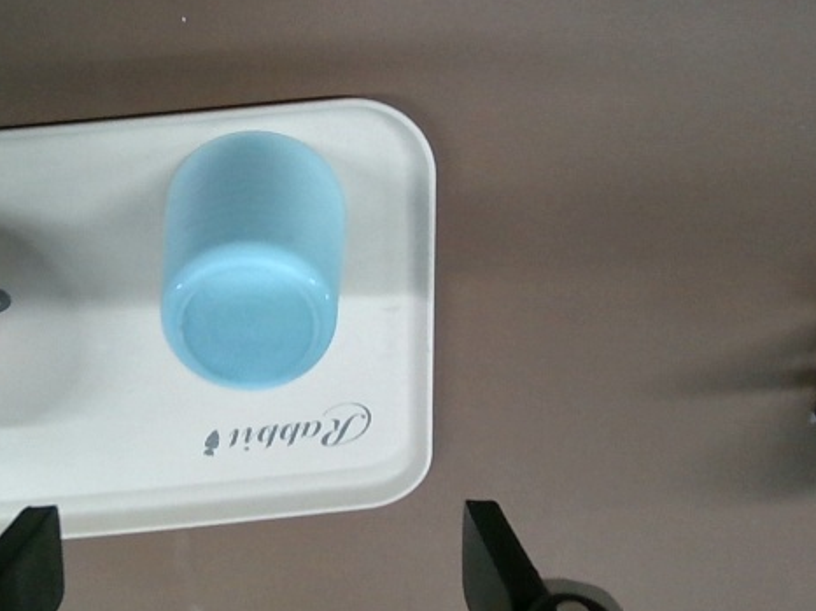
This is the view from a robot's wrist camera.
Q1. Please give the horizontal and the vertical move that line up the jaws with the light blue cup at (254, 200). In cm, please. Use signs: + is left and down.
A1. [0.7, -7.6]

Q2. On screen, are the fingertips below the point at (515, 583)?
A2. no

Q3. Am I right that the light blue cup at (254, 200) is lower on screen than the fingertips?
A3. no

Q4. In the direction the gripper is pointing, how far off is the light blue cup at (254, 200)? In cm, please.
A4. 6.1

